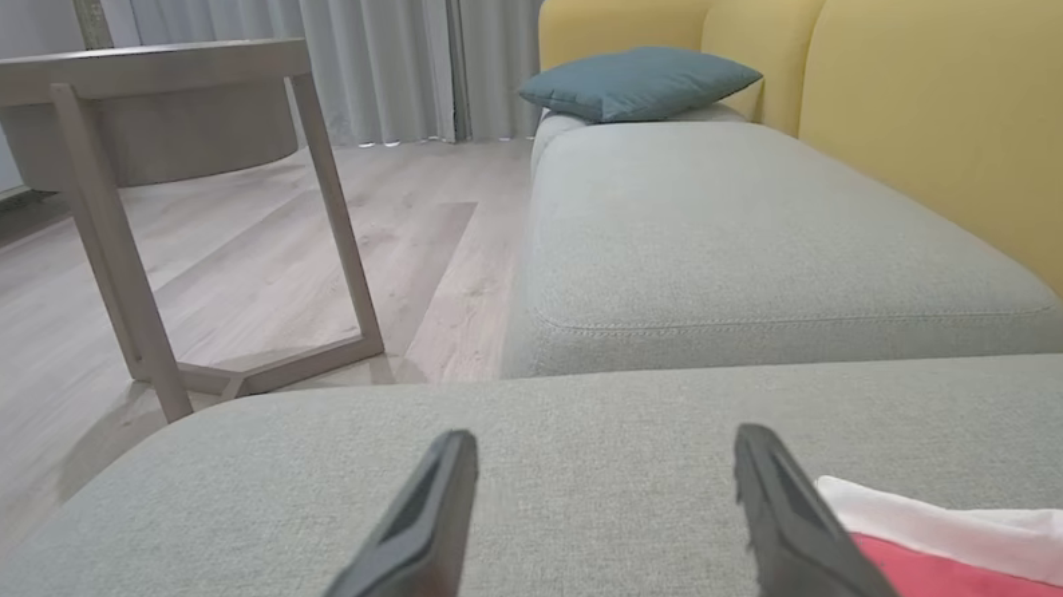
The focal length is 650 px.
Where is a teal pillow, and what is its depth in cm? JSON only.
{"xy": [647, 83], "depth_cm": 157.4}
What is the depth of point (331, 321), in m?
1.452
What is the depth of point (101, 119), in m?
0.759
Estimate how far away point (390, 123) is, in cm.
350.1
